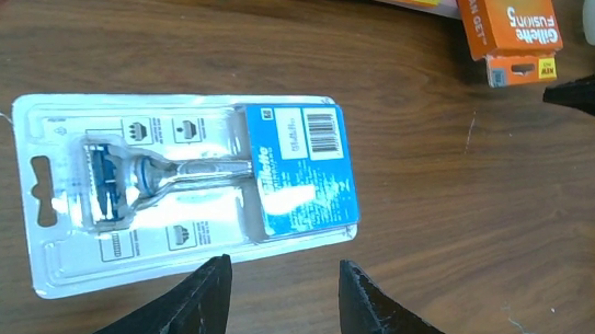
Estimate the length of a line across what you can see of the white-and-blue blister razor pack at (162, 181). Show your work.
Real span ≈ 18.7 cm
Opposite edges: (22, 198), (349, 159)
Span in pixels = sqrt((349 - 22)^2 + (198 - 159)^2) = 329 px
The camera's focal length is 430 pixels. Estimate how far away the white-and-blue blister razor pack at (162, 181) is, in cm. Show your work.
Distance from the camera = focal length * real span / span in pixels = 430 * 18.7 / 329 = 24.4 cm
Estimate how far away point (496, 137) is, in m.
0.41
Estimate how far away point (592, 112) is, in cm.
37.7
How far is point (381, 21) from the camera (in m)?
0.35
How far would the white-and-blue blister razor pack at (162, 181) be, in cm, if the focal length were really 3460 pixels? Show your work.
Distance from the camera = focal length * real span / span in pixels = 3460 * 18.7 / 329 = 196.7 cm
